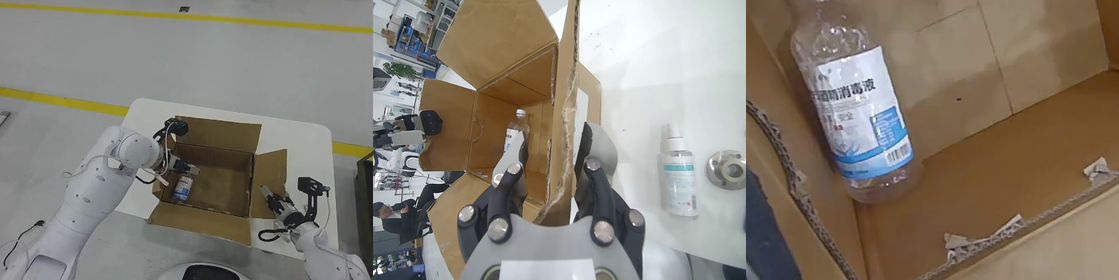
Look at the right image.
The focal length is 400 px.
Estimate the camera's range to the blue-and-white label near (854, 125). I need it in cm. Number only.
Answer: 29.0
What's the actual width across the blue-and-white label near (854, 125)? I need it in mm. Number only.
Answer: 56
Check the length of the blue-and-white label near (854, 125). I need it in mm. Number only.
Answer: 90
